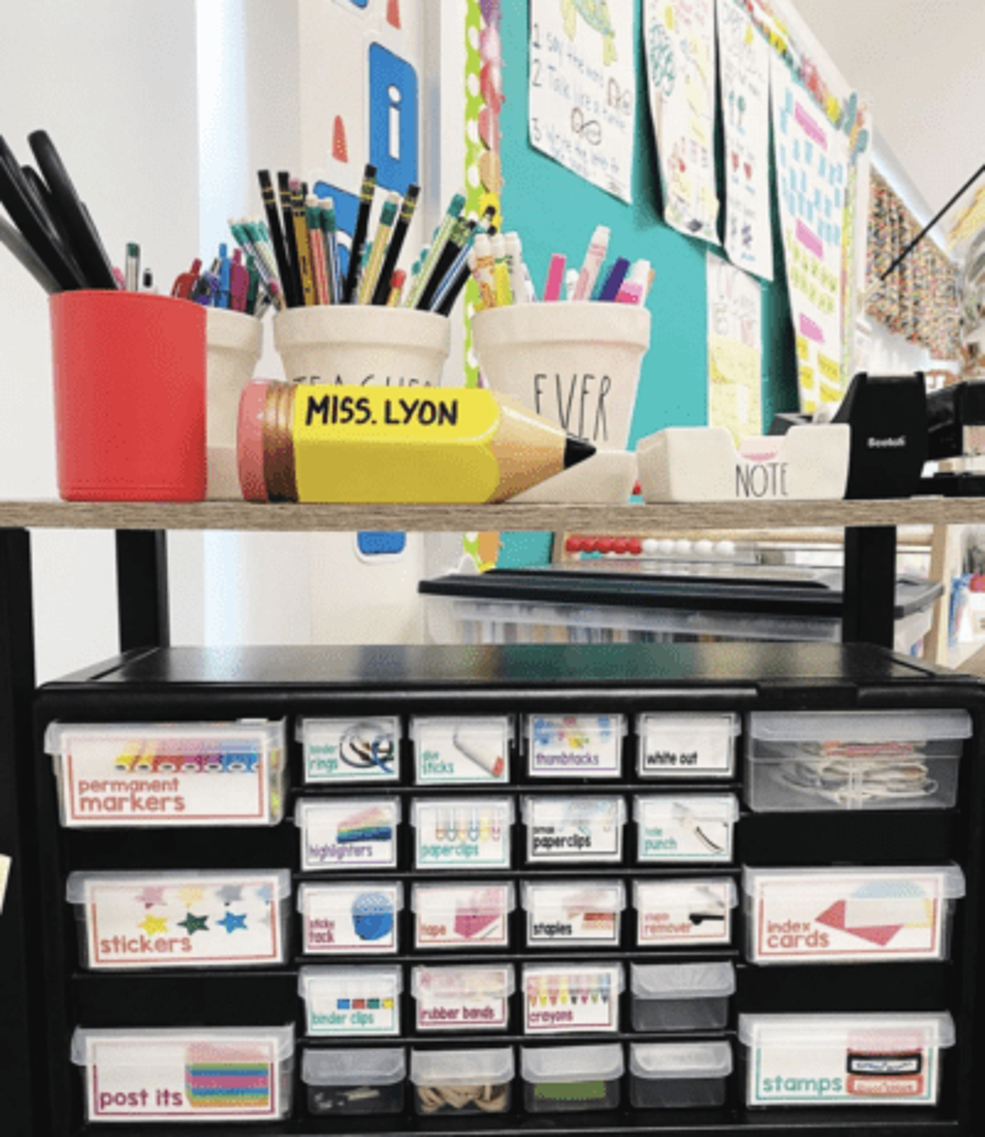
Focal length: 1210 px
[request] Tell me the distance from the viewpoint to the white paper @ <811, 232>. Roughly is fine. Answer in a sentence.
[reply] The white paper @ <811, 232> sits 2407 millimeters from the camera.
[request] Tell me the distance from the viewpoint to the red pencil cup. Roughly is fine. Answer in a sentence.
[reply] The red pencil cup sits 601 millimeters from the camera.
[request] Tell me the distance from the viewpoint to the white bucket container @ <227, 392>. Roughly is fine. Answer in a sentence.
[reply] The white bucket container @ <227, 392> sits 711 millimeters from the camera.
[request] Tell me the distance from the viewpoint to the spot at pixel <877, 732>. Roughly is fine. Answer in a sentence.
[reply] The spot at pixel <877, 732> sits 656 millimeters from the camera.
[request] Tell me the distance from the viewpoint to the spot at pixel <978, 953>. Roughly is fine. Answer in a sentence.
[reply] The spot at pixel <978, 953> sits 646 millimeters from the camera.
